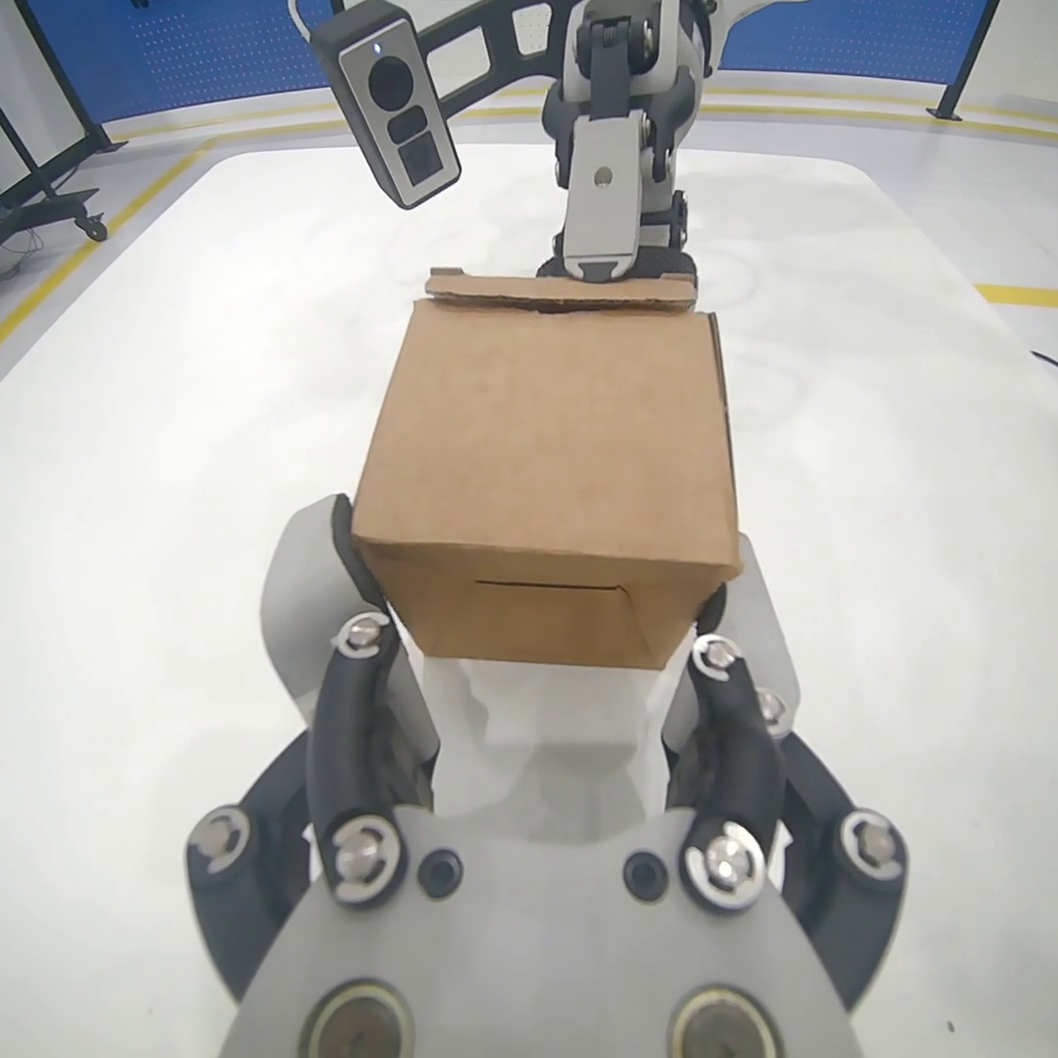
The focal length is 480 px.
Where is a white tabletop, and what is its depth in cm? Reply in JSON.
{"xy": [132, 497], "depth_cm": 20.2}
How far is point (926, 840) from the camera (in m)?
0.132
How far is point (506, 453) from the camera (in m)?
0.106
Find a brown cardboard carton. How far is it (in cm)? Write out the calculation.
Pixel: (546, 439)
Edge pixels: (361, 476), (734, 493)
Apparent size = √((734 − 361)² + (493 − 476)²) = 373 px
Physical size ≈ 7.9 cm
Distance = focal length × physical size ÷ apparent size = 480 × 7.9 ÷ 373 = 10.2 cm
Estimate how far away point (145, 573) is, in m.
0.182
